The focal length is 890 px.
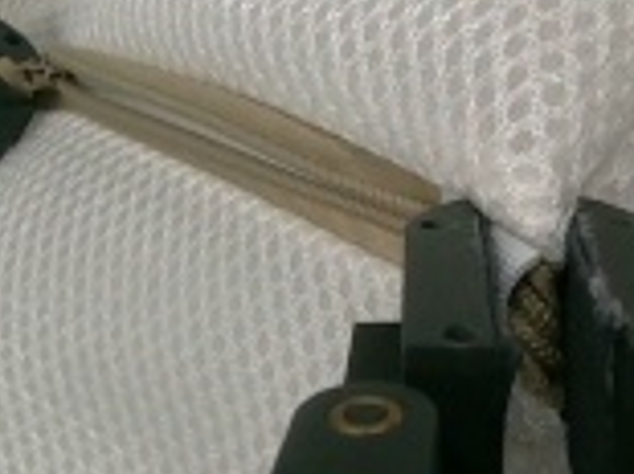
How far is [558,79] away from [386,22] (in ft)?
0.097

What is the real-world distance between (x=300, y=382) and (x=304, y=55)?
0.053 metres

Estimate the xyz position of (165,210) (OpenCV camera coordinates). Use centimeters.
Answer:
(-2.8, -0.5, 17.6)

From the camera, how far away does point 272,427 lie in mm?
150

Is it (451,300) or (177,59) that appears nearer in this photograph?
(451,300)

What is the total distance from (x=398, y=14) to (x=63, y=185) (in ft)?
0.299

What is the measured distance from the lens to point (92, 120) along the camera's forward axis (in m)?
0.197

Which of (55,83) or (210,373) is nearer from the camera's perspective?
(210,373)

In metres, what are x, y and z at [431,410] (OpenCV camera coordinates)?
(0.010, 0.014, 0.072)

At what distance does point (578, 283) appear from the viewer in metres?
0.091

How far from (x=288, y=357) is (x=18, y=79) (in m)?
0.094

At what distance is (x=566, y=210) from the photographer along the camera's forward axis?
0.366 ft

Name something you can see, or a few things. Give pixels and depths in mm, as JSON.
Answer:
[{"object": "zipper", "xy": [239, 145], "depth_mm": 169}]

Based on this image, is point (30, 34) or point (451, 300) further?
point (30, 34)

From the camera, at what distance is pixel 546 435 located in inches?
4.56

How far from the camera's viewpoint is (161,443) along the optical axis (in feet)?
0.547

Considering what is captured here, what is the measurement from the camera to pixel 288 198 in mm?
162

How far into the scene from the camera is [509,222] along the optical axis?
113 mm
